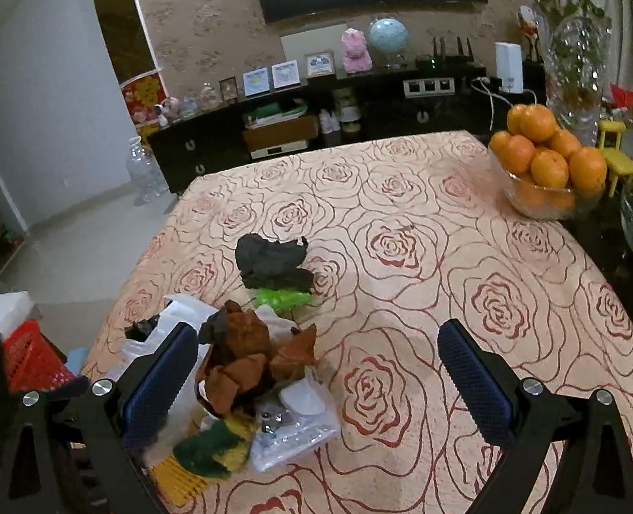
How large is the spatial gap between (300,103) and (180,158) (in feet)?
2.215

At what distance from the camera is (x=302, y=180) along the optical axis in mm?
529

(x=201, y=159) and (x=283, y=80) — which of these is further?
(x=201, y=159)

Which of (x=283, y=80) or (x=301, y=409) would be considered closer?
(x=301, y=409)

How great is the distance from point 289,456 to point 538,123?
41.3 cm

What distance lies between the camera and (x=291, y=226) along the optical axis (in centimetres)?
42.3

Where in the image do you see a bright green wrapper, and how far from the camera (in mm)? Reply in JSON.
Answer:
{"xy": [281, 297], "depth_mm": 299}

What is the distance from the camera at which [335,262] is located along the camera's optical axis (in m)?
0.349

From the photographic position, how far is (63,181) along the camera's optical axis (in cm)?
197.4

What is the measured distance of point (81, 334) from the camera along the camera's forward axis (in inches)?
36.94

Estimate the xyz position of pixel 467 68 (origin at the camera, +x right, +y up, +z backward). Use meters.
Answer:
(0.677, 0.830, -1.013)

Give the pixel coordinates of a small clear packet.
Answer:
(292, 427)

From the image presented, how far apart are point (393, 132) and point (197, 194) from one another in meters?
0.945

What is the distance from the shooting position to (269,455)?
0.178 m

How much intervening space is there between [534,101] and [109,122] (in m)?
2.667

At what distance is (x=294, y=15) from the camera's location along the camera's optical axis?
1.153 m

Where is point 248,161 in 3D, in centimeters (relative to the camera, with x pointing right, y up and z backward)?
(-34.3, 47.4, -141.9)

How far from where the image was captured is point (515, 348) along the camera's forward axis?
21.1 centimetres

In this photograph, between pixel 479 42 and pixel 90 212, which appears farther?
pixel 90 212
